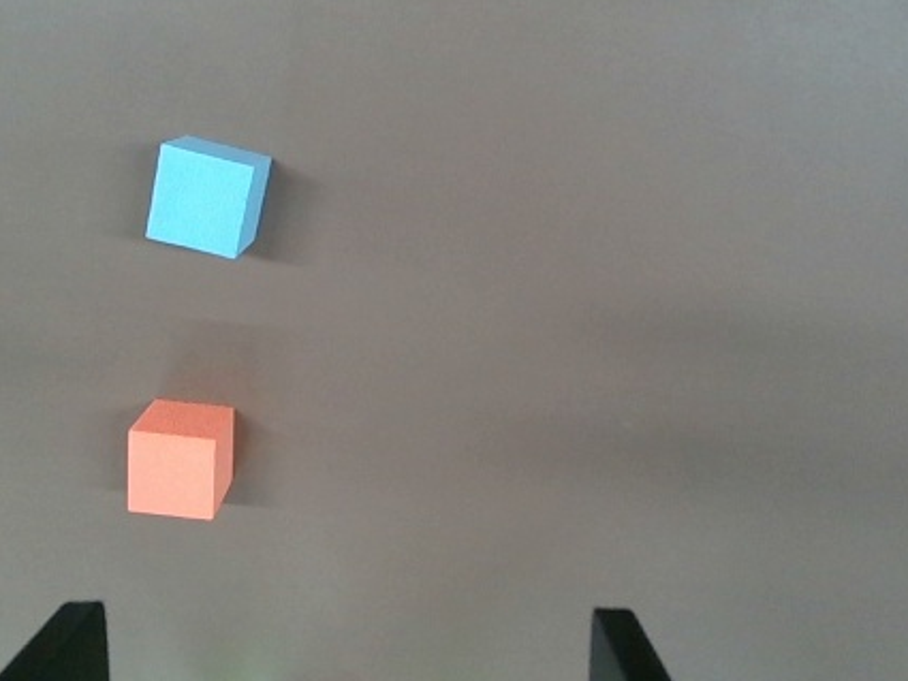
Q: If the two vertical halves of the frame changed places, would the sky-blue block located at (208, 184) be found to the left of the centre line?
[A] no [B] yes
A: A
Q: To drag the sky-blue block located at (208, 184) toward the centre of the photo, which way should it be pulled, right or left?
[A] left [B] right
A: B
